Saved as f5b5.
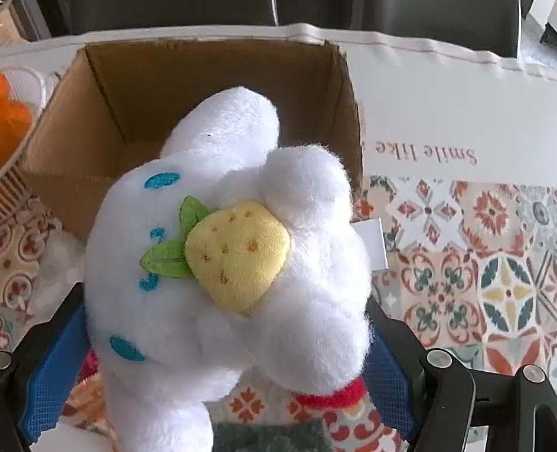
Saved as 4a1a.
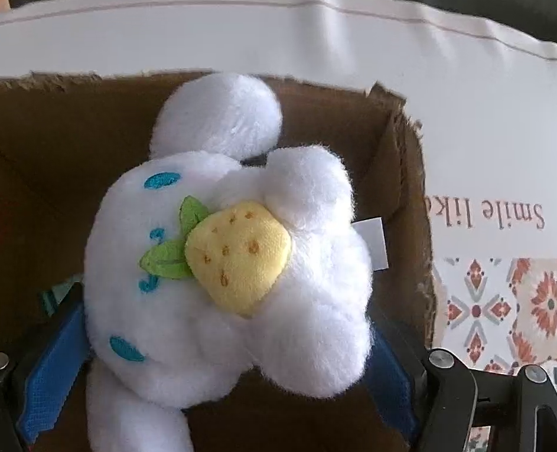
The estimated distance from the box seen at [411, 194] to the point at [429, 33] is 32.1cm.
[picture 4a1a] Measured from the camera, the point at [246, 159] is 11.9cm away.
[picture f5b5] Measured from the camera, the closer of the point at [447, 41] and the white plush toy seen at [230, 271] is the white plush toy seen at [230, 271].
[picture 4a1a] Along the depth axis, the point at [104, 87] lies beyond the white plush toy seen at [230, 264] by 4.0cm.
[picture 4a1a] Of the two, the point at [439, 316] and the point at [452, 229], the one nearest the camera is the point at [439, 316].
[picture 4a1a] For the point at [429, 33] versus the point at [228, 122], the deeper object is the point at [429, 33].
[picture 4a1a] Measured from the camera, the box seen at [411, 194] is 11.8cm away.
